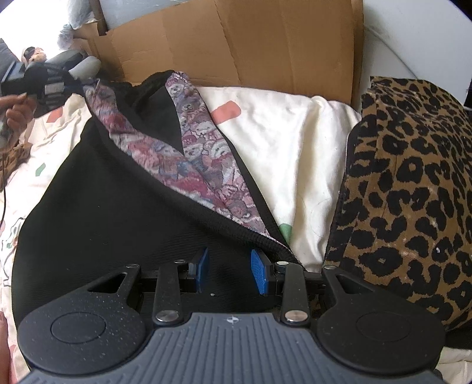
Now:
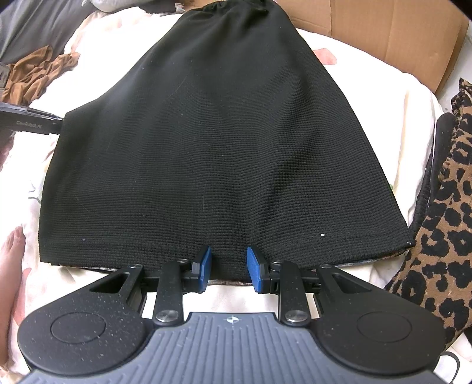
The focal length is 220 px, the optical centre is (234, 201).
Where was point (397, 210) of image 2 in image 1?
[291, 252]
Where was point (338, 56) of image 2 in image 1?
[242, 106]
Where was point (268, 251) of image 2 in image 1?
hidden
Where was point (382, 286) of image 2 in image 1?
hidden
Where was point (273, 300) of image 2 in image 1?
hidden
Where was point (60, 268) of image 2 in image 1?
hidden
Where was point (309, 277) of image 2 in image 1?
on the gripper
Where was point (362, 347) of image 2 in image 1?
on the gripper
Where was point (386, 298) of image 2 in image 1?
on the gripper
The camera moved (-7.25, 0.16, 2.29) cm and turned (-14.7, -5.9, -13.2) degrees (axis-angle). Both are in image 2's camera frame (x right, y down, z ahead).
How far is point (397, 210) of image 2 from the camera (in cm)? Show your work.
Match in image 1: (291, 252)
Lens distortion: too large to triangulate
Depth ≈ 13.5 cm
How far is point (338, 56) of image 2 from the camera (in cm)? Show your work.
Match in image 1: (242, 106)
Lens distortion: too large to triangulate
Depth ≈ 26.4 cm
